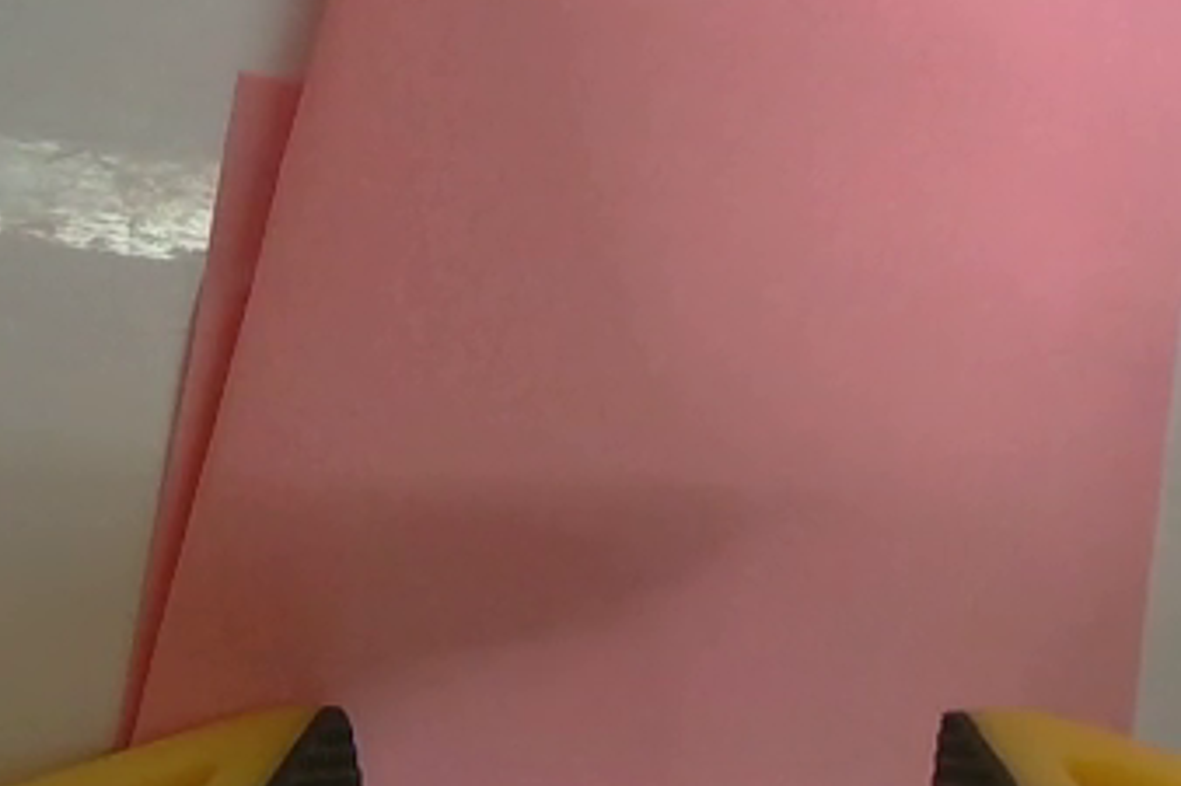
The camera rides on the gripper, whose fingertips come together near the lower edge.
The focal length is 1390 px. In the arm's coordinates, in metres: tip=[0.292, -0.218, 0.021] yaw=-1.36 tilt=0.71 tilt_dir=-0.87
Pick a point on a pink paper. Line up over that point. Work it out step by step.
Pink paper: at (693, 417)
Going straight down, the gripper lands at: (548, 707)
Error right in the image ≈ 0.014 m
Error up in the image ≈ 0.021 m
Image right, in the arm's axes = (cos(yaw), sin(yaw)) = (cos(-1.36), sin(-1.36)) = (0.209, -0.978)
Image up, in the arm's axes = (-sin(yaw), cos(yaw)) = (0.978, 0.209)
Move = error right × image right + error up × image up = 0.014 × (0.209, -0.978) + 0.021 × (0.978, 0.209) = (0.023, -0.009) m
Target = tip + move = (0.292, -0.218) + (0.023, -0.009) = (0.315, -0.227) m
Distance to move = √(0.023² + (-0.009)²) = 0.025 m
Lined up before moving (within 0.02 m)? 0.025 ≥ 0.02, so no
